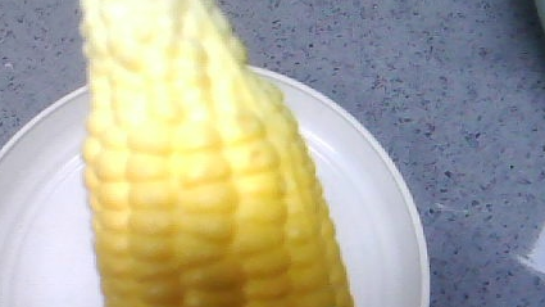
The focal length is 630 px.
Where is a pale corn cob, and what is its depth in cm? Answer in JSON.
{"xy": [198, 221], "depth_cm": 9.1}
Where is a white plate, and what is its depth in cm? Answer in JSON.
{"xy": [18, 260], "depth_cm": 26.8}
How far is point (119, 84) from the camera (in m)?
0.094
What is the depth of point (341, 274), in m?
0.104
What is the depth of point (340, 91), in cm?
30.9
